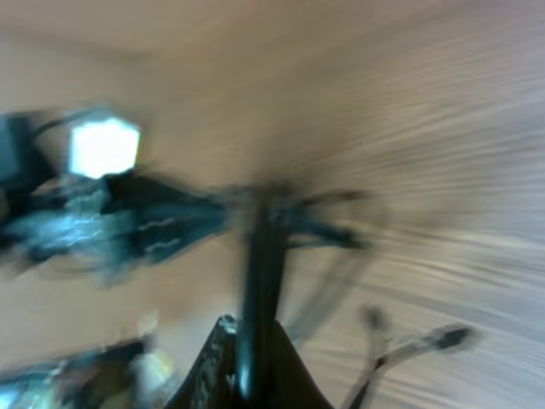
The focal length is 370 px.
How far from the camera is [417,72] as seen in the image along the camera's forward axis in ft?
1.256

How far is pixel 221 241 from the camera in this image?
0.703 meters

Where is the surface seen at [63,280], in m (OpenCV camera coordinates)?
(-0.529, 0.191, 0.909)

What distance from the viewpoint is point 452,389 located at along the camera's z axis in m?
0.367

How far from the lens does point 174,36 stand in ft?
2.735

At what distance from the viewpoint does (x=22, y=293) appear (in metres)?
0.857

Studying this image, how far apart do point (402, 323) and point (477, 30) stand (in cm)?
29.9

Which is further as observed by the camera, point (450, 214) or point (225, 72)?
point (225, 72)

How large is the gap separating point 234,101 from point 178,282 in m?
0.453

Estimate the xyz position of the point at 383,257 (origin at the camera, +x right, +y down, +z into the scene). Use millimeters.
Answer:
(125, 60, 423)

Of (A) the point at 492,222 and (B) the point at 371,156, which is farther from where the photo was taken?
(B) the point at 371,156

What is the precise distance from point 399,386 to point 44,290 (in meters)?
0.847

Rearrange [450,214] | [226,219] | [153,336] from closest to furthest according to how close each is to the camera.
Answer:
[226,219]
[450,214]
[153,336]

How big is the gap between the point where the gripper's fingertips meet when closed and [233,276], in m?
0.595

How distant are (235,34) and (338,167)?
0.338 m

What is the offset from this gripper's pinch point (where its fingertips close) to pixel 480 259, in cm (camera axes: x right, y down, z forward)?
(19.4, 1.6, 24.7)

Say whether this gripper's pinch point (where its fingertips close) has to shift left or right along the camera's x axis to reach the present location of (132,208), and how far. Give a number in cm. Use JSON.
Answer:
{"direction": "left", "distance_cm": 10.2}

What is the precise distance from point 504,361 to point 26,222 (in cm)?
42.7

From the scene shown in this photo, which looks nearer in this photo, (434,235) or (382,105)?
(434,235)

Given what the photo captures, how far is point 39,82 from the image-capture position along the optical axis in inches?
33.39

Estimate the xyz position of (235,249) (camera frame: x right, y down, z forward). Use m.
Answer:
(-0.067, 0.081, 0.668)

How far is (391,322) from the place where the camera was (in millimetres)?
419

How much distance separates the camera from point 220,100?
26.99 inches

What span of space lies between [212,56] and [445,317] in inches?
23.30

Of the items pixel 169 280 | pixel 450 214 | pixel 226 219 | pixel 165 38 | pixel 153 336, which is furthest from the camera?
pixel 153 336

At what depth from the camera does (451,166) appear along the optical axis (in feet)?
1.180

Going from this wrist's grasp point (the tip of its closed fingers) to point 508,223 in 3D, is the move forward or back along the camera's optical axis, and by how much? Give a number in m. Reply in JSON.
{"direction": "forward", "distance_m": 0.229}
